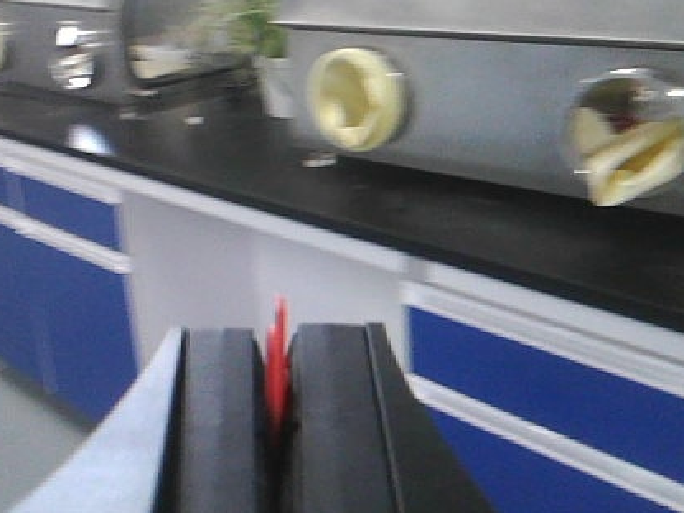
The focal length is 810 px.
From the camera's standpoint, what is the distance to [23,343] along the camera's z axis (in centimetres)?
195.3

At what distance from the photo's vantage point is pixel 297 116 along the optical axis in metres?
1.263

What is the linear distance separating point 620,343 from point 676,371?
58mm

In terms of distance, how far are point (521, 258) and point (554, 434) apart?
0.216 metres

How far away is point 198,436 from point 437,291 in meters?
0.959

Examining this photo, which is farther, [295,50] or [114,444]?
[295,50]

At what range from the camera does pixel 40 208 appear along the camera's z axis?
65.50 inches

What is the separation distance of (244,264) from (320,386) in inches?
65.75

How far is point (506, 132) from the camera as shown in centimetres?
107.2

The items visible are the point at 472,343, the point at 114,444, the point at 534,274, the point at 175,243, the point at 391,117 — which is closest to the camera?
the point at 114,444

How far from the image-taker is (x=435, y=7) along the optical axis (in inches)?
41.52

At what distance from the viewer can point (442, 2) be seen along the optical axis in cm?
104.9

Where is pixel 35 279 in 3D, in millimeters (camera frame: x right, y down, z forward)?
(-687, 53, 1793)

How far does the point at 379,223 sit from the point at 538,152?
0.220 meters

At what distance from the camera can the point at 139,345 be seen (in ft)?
5.254

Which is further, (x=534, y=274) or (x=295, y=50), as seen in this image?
(x=295, y=50)

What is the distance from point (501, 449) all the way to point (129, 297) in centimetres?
79.2

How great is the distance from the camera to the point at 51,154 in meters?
1.526

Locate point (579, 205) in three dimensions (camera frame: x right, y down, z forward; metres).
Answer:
(0.309, -0.069, 1.096)

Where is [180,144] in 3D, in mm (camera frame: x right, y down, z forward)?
(-294, -203, 1452)

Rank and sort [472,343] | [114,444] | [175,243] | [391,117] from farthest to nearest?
[175,243] > [391,117] > [472,343] > [114,444]

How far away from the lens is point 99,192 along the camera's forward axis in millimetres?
1492
